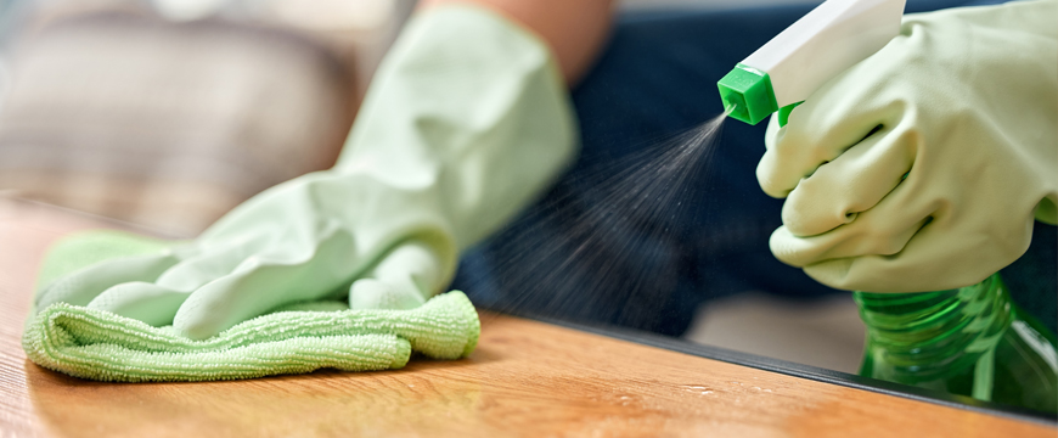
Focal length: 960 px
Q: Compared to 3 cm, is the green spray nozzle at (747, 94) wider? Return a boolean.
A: false
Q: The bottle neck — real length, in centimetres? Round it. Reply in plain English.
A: Best guess, 6 cm.
